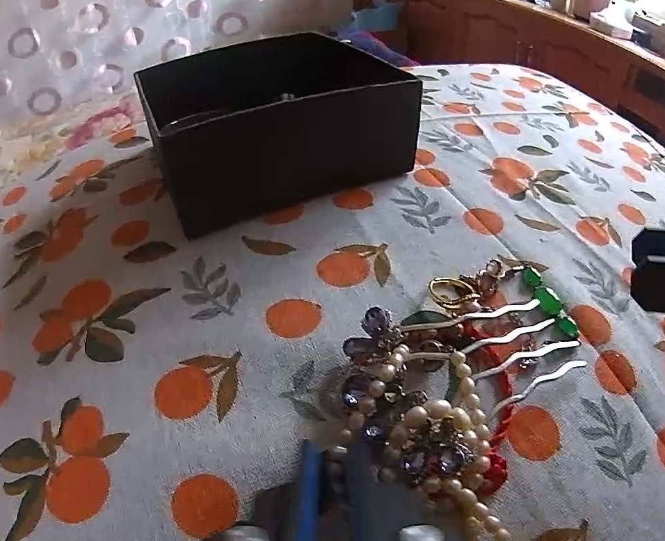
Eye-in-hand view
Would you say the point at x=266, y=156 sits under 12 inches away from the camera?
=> Yes.
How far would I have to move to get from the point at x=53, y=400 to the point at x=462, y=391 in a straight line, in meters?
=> 0.154 meters.
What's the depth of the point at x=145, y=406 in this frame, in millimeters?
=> 136 millimeters.
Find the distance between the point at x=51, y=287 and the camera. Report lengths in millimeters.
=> 181 millimeters.
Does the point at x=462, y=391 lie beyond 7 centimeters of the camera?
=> Yes.
